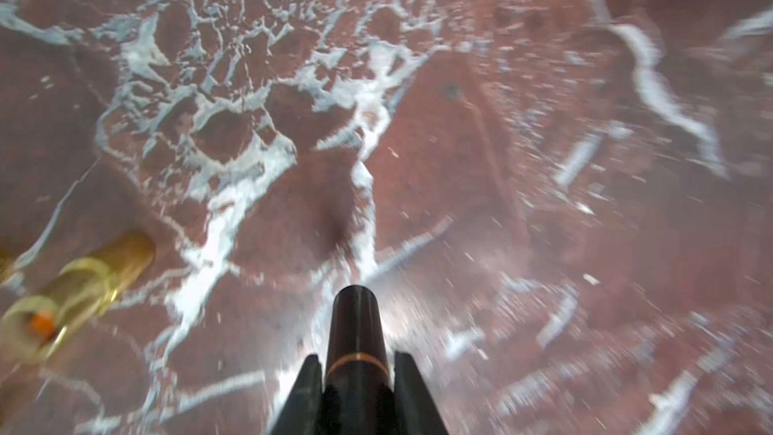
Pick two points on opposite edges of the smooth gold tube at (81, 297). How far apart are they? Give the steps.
Real size ≈ 1.7 cm
Endpoints: (60, 272), (95, 314)
Apparent size = √((95 - 60)² + (314 - 272)²) = 55 px
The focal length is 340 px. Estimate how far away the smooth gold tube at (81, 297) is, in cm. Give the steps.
Depth = focal length × real size / apparent size = 340 × 1.7 / 55 = 10.5 cm
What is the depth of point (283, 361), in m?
0.171
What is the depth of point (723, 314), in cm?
21.4
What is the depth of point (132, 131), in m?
0.146
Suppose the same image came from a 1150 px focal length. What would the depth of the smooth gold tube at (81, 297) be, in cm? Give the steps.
Depth = focal length × real size / apparent size = 1150 × 1.7 / 55 = 35.5 cm
